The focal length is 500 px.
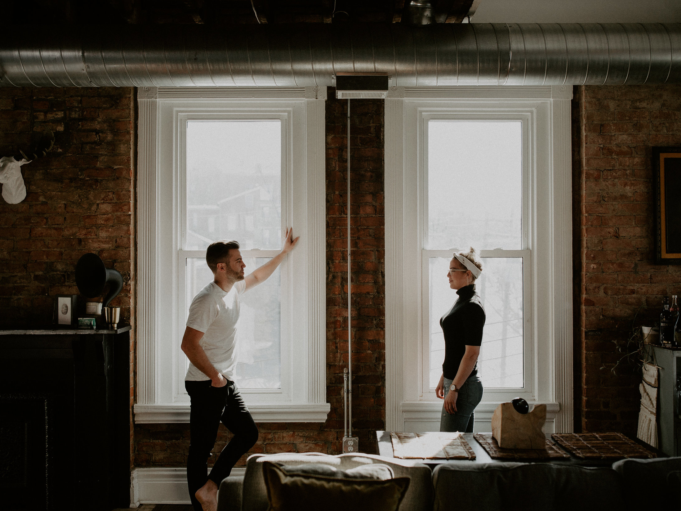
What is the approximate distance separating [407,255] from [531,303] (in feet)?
3.31

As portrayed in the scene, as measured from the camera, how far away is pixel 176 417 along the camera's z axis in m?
3.57

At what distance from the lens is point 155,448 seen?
360 cm

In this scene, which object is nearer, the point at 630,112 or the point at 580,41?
the point at 580,41

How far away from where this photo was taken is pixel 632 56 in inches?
114

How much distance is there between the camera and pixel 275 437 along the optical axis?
11.8ft

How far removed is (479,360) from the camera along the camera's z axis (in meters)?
3.71

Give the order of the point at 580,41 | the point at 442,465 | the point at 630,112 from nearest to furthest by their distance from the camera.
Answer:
the point at 442,465 → the point at 580,41 → the point at 630,112

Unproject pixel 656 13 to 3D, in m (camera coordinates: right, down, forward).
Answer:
(2.31, -1.77, 3.62)

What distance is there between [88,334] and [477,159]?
300cm

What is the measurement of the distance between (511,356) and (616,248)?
1.07 metres

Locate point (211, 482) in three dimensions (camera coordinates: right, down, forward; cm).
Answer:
(-78, 139, 305)

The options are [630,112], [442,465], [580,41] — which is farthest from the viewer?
[630,112]

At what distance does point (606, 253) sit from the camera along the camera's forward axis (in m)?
3.50

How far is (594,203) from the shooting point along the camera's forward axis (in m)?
3.51

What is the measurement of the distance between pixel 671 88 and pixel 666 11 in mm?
627

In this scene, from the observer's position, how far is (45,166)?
11.8 ft

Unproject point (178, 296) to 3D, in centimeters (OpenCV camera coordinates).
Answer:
(-121, 30, 374)

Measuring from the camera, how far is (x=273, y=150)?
3.77m

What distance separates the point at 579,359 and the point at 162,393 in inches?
121

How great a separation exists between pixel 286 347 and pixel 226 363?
2.08 feet

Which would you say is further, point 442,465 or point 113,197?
point 113,197
